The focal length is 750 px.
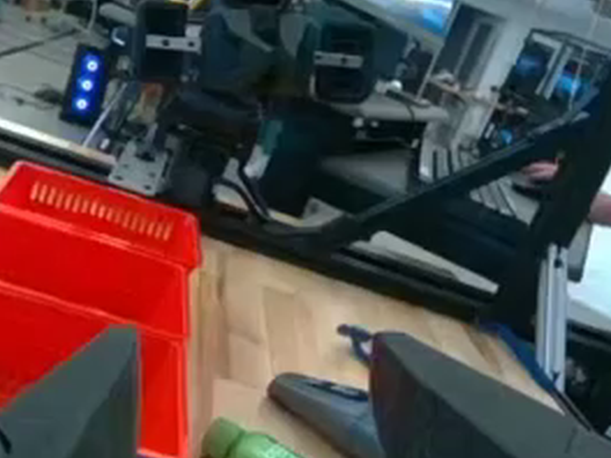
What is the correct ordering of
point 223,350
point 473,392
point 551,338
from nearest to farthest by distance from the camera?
point 473,392, point 223,350, point 551,338

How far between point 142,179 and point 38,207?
34.1 cm

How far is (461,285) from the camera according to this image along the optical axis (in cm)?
114.3

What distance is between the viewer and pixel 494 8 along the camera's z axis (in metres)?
4.571

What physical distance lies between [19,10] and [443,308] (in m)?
4.406

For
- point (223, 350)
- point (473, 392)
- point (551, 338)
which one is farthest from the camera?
point (551, 338)

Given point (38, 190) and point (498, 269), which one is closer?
point (38, 190)

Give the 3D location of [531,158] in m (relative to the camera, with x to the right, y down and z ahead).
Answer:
(0.303, -0.097, 1.088)

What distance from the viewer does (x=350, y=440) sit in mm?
530

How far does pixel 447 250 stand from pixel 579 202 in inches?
8.78

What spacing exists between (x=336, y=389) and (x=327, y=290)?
0.394 m

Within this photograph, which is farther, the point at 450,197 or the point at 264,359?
the point at 450,197

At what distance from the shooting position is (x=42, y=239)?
21.78 inches

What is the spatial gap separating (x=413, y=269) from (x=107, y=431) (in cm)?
108.0

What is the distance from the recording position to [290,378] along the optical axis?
58.9cm

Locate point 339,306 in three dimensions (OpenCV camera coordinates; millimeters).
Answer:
(36, 93, 921)

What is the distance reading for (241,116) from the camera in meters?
0.800

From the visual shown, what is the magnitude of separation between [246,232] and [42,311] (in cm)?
58.2

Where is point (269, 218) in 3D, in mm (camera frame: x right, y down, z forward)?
(-55, -15, 1080)

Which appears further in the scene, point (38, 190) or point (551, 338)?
point (551, 338)

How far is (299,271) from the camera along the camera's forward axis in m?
0.998

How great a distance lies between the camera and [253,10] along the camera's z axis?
2.344 ft

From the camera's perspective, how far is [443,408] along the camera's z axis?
0.086m
